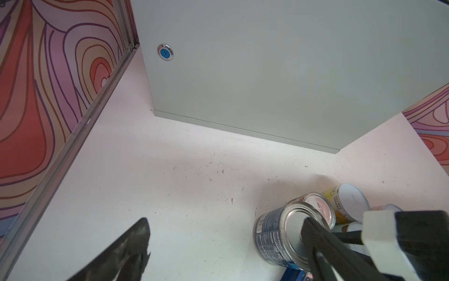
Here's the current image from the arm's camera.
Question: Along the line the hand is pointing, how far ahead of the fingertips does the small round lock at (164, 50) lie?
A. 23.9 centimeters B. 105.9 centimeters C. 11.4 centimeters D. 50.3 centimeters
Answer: A. 23.9 centimeters

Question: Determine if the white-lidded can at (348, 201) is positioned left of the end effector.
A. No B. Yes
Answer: A. No

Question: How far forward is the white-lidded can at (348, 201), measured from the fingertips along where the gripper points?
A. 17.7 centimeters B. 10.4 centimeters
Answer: A. 17.7 centimeters

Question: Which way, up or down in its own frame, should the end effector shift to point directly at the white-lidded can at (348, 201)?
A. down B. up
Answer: A. down

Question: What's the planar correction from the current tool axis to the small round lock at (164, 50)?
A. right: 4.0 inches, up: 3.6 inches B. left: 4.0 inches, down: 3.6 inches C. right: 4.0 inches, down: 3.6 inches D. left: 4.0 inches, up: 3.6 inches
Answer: D. left: 4.0 inches, up: 3.6 inches

